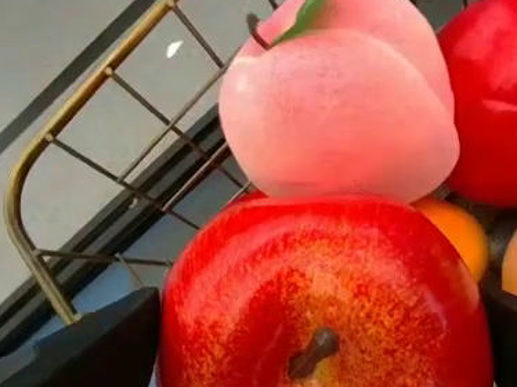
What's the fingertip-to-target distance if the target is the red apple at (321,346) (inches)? Around 0.9 in
